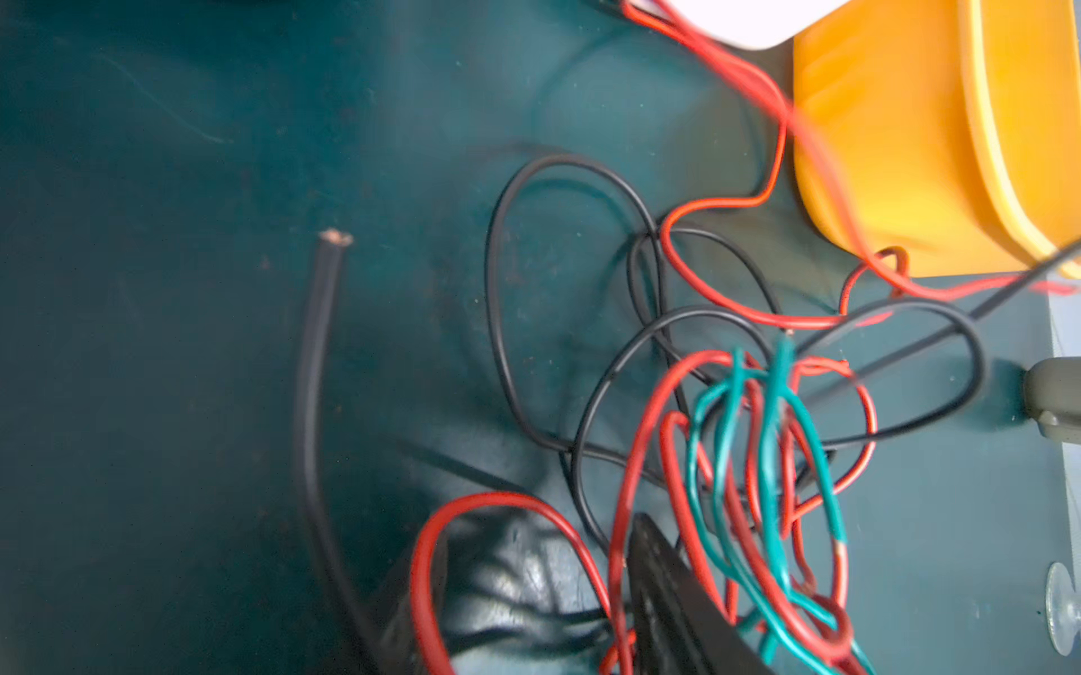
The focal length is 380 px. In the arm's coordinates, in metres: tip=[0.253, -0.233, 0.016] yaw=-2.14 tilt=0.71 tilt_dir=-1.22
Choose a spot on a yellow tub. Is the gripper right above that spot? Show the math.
Yellow tub: pixel (936, 88)
Spot straight below the gripper: (507, 523)
Offset right in the image ≈ 0.136 m
Offset up in the image ≈ 0.130 m
Image right, in the arm's axes = (cos(yaw), sin(yaw)) = (cos(-2.14), sin(-2.14)) = (-0.539, -0.842)
Image up, in the arm's axes = (-sin(yaw), cos(yaw)) = (0.842, -0.539)
Move = offset right × image right + offset up × image up = 0.136 × (-0.539, -0.842) + 0.130 × (0.842, -0.539) = (0.036, -0.185) m
New position = tip + move = (0.253, -0.233) + (0.036, -0.185) = (0.289, -0.418) m
Length of the move = √(0.036² + (-0.185)²) = 0.188 m
Lined up (within 0.02 m)? 0.188 ≥ 0.02, so no
